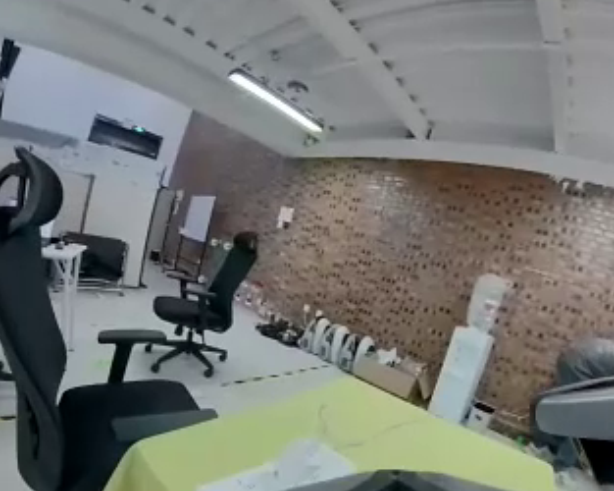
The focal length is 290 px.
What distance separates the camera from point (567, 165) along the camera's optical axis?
2008 mm

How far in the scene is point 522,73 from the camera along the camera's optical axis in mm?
1833

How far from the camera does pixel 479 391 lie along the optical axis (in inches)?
81.75

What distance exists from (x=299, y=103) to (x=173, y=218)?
4445 mm

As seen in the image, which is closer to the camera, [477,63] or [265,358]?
[477,63]

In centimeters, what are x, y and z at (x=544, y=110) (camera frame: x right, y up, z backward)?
(192.4, 131.2, -204.9)

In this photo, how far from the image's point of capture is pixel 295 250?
13.530 ft

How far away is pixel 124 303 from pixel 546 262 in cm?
428.0

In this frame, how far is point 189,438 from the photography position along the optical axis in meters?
0.403

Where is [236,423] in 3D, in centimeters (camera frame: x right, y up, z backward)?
(-14.0, -30.3, -47.3)

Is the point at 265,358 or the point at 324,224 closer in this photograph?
the point at 265,358

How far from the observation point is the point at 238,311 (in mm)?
4120

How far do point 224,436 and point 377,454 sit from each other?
270mm

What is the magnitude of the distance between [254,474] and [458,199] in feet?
9.635

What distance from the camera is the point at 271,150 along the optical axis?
508.1cm

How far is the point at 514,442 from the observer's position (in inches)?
64.70

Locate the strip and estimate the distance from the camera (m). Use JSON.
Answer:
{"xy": [277, 470], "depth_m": 0.325}

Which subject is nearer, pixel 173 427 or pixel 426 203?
pixel 173 427
